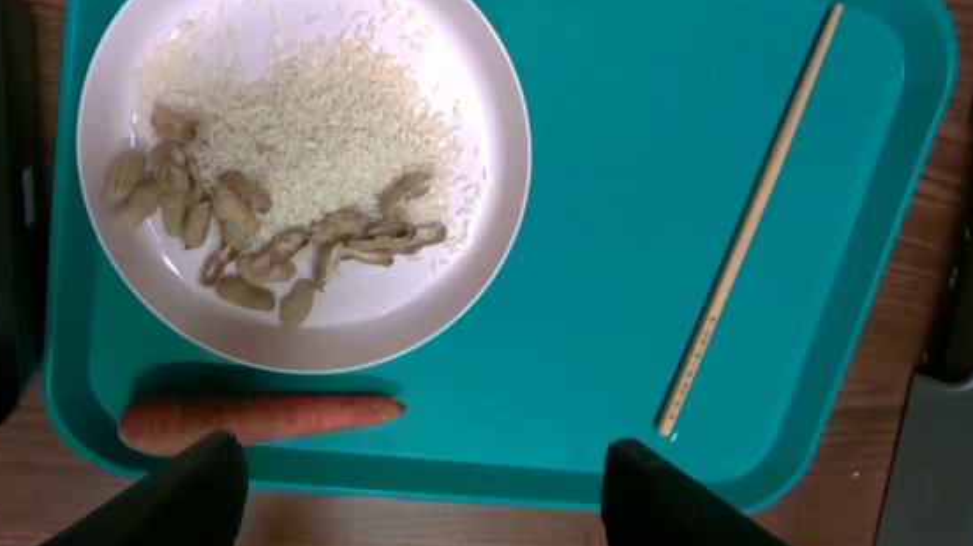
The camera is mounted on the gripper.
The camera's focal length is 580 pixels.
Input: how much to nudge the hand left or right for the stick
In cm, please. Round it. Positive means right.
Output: +15
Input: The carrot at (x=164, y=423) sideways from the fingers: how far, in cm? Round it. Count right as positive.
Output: -12
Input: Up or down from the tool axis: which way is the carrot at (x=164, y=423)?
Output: down
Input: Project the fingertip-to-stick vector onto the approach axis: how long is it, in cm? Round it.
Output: 19
